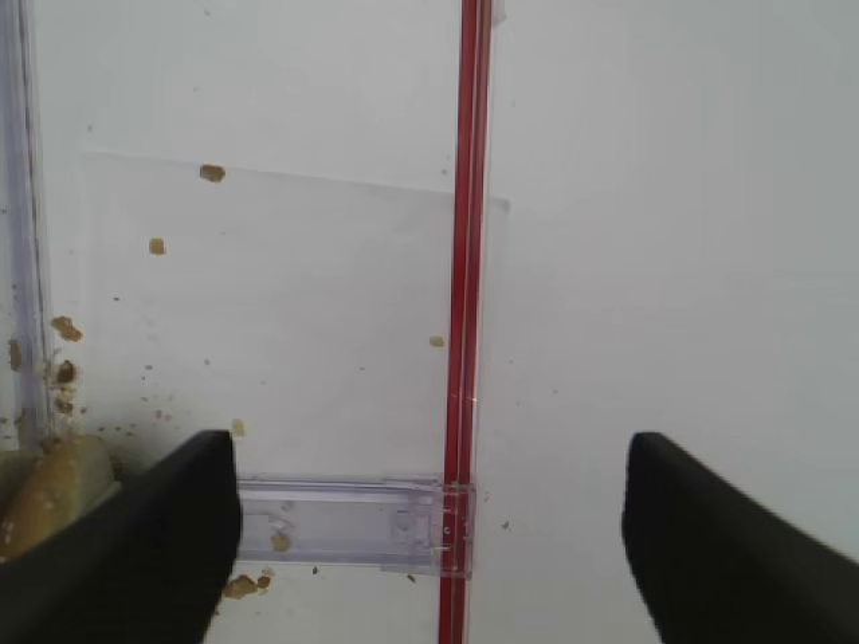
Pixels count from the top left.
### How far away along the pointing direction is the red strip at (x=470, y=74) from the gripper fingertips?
6.0 in

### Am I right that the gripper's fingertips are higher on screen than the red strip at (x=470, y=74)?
no

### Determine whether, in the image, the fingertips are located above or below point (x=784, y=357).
below

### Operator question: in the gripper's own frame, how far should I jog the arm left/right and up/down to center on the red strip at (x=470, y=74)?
0.6 in right and 2.5 in up

